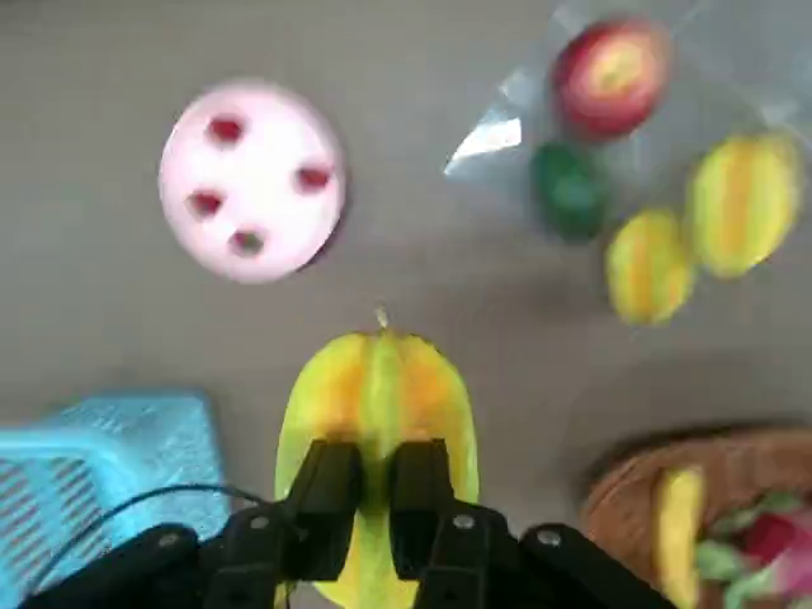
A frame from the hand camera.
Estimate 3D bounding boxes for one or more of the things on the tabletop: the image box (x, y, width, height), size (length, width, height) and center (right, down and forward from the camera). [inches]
- pink round plate: [159, 81, 186, 202], [8.1, 7.7, 0.8], [-6.6, -5.1, 21.2] in

